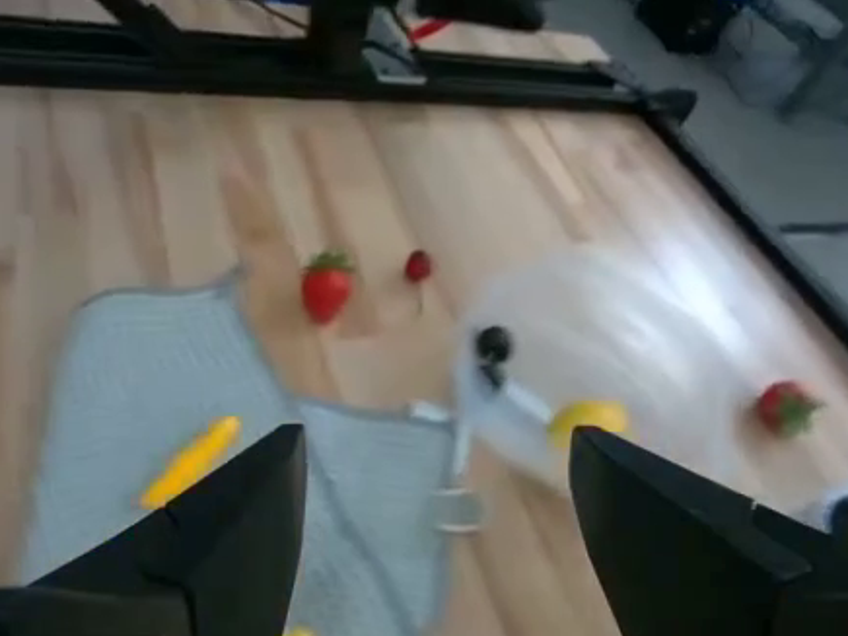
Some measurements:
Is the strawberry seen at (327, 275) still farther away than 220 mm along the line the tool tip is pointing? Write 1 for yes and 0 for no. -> 1
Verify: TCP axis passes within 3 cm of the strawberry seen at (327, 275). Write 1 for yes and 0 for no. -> 0
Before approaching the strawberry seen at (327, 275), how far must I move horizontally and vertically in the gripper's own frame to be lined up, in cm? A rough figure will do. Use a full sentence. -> In the end effector's frame, pointing the fingers straight at the strawberry seen at (327, 275) calls for a shift of 5 cm left and 5 cm down.
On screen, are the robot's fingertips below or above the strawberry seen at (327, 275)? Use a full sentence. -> The robot's fingertips appear below the strawberry seen at (327, 275) in the camera image.
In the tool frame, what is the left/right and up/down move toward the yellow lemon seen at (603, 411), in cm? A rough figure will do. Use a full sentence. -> The in-plane displacement from the gripper axis to the yellow lemon seen at (603, 411) amounts to 11 cm right and 11 cm down.
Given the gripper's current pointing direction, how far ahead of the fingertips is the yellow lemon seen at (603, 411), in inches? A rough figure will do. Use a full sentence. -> In the gripper's forward direction, the gap from the tips to the yellow lemon seen at (603, 411) measures 9 in.
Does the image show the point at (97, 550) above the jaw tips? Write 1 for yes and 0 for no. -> 0.
